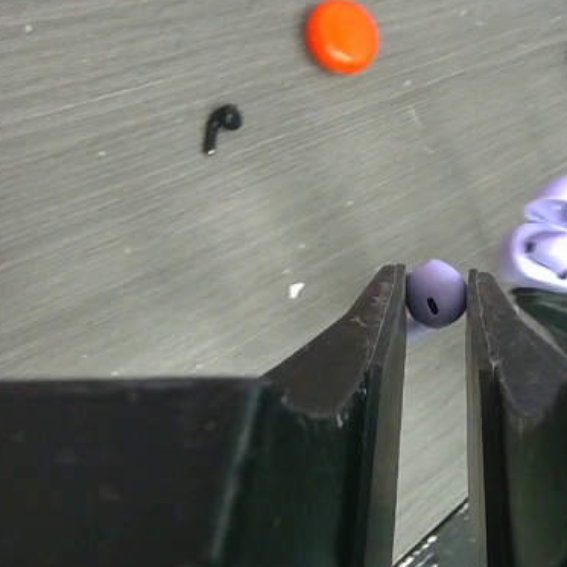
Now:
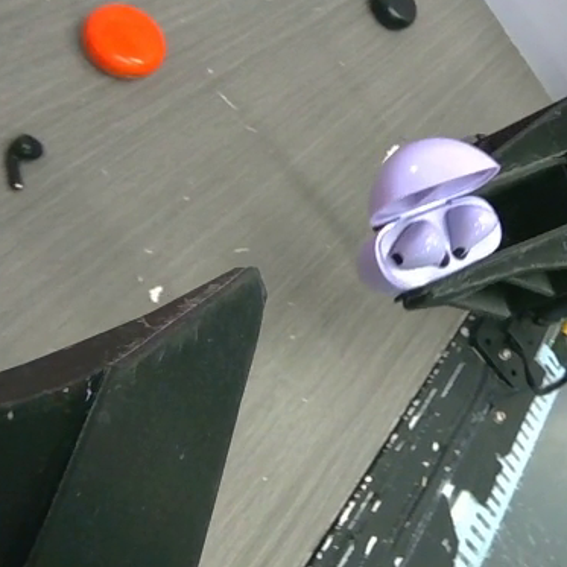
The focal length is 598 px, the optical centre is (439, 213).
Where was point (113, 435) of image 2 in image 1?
on the gripper
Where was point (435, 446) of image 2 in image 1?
hidden
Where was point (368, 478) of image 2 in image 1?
[432, 537]
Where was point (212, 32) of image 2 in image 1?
[420, 45]
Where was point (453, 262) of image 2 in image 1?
moved
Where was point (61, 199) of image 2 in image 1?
[242, 174]
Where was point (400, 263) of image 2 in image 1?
moved
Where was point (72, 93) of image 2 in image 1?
[281, 74]
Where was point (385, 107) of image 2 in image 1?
[558, 161]
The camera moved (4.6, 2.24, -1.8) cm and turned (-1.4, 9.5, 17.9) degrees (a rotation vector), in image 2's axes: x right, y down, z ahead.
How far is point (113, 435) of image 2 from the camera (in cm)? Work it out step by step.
Same point in image 1: it moves with the camera, so can't triangulate
Depth ≈ 8.1 cm
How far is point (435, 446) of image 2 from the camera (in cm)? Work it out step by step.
Same point in image 1: hidden, so can't triangulate
Depth ≈ 46.9 cm
